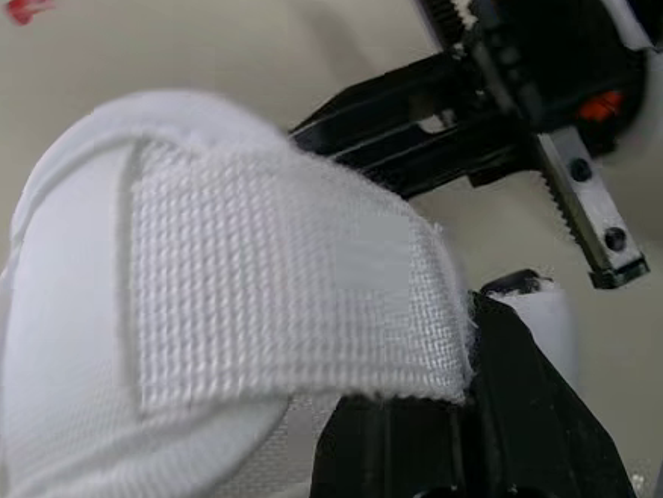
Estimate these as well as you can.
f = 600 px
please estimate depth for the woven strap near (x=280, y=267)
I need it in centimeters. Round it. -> Roughly 6 centimetres from the viewpoint.
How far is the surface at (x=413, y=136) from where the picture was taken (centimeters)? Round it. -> I'd say 16 centimetres.
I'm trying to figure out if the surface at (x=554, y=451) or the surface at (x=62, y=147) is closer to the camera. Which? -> The surface at (x=554, y=451) is the nearer one.
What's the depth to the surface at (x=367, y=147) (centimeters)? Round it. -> Roughly 16 centimetres from the viewpoint.
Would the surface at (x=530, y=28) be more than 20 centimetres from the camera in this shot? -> No.
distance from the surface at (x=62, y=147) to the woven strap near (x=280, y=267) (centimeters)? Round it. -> Roughly 5 centimetres.
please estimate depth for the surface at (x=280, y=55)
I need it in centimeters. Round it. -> Looks like 20 centimetres.
